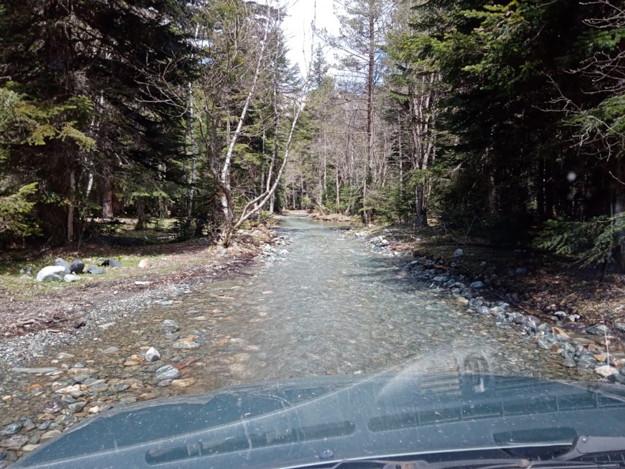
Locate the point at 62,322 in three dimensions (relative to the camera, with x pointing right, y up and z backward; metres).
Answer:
(-3.82, -1.33, -6.27)

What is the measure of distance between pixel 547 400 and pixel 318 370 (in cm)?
294

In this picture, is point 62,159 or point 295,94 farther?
point 295,94

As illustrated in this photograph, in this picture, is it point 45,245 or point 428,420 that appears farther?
point 45,245

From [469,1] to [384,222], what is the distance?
1566 cm

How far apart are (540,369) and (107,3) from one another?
45.4 ft

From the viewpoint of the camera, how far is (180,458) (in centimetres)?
168

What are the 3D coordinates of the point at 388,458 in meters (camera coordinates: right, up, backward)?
(0.30, -0.87, -1.59)

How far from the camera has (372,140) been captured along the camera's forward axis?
24562 mm

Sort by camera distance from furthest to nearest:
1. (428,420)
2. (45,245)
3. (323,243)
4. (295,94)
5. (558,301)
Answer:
1. (323,243)
2. (295,94)
3. (45,245)
4. (558,301)
5. (428,420)

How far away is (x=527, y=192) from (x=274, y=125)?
377 inches

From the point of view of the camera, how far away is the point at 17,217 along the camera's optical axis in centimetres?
869

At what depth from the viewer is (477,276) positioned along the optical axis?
9.80 m

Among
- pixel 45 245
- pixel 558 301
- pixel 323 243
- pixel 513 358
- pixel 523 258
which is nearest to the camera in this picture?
pixel 513 358

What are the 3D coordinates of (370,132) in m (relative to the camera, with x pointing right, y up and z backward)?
(3.42, 6.05, -24.45)

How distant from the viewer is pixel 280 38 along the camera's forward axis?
44.8ft

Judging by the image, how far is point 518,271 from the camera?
9.16m

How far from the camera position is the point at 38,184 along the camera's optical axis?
10.4 m

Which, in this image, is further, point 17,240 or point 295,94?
point 295,94

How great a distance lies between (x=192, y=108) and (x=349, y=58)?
1351 cm

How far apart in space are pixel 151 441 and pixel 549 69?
316 inches

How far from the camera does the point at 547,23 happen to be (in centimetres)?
647

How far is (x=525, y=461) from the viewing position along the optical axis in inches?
62.7
